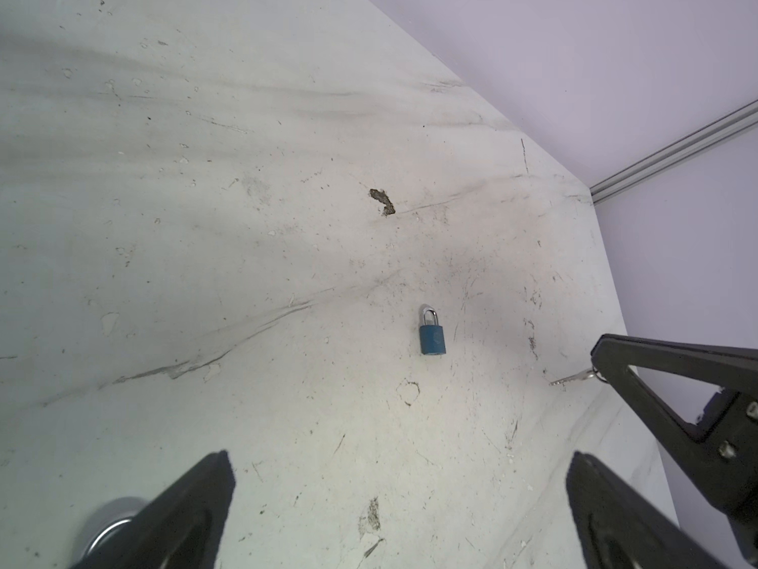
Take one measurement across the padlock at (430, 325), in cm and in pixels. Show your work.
Real size ≈ 4.6 cm
Edges: (428, 306), (434, 354)
Size in the image = √((434 − 428)² + (354 − 306)²) = 48 px
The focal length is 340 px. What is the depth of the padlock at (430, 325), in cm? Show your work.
Distance = focal length × real size ÷ size in the image = 340 × 4.6 ÷ 48 = 32.6 cm
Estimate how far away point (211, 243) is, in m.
0.223
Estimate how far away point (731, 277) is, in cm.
60.2
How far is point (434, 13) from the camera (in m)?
0.468
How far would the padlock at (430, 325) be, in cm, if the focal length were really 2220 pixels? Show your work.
Distance = focal length × real size ÷ size in the image = 2220 × 4.6 ÷ 48 = 212.8 cm
